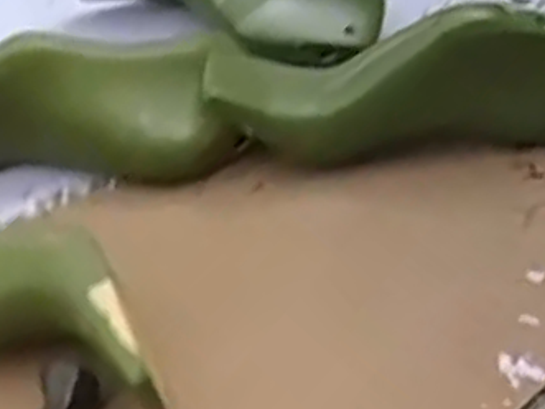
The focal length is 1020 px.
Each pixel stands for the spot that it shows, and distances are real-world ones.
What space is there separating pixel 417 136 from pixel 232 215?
0.400 ft

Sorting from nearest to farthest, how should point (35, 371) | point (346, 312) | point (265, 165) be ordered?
point (35, 371)
point (346, 312)
point (265, 165)

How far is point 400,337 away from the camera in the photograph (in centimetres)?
56.4

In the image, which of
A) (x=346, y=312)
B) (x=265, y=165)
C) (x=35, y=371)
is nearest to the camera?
(x=35, y=371)

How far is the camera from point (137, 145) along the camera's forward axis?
2.071 ft

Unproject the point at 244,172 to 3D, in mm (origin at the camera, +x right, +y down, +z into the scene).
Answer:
(-17, -20, 634)

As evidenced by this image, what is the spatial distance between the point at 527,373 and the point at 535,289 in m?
0.058

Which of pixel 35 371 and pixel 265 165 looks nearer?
pixel 35 371

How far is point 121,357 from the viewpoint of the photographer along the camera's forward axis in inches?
17.91

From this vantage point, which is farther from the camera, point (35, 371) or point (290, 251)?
point (290, 251)

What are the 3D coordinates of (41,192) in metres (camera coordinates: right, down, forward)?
(-0.143, -0.007, 0.631)

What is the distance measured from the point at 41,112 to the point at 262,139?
13.8 cm

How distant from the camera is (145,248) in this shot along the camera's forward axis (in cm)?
60.5

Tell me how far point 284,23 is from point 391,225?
0.193m

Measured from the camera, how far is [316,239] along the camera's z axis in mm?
596

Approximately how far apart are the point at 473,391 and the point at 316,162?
16.7 cm

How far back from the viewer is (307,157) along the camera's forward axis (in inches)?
24.64

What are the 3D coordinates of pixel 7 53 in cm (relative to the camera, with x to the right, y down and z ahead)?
(-16.3, -9.2, 61.2)

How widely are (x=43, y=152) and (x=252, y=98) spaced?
0.135m

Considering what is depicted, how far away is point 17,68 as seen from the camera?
2.013 ft

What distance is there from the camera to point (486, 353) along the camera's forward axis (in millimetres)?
546

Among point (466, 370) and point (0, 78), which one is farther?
point (0, 78)

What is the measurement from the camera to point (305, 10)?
0.713 metres
